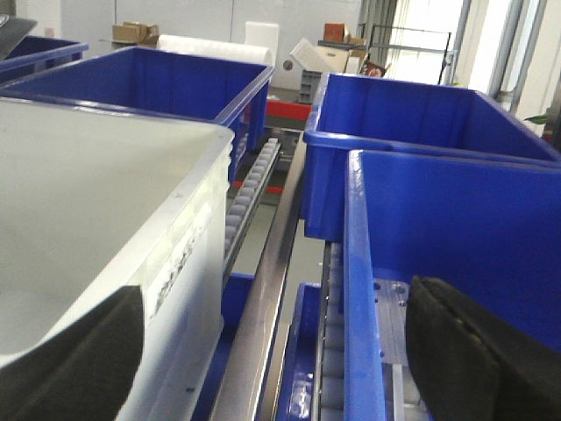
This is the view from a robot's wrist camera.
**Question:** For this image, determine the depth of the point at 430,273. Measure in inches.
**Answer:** Around 24.9 in.

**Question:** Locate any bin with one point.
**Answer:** 80,194

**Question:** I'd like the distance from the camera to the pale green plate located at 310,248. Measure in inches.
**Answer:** I don't see the pale green plate anywhere in the frame.

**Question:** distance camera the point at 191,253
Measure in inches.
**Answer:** Roughly 12.8 in.

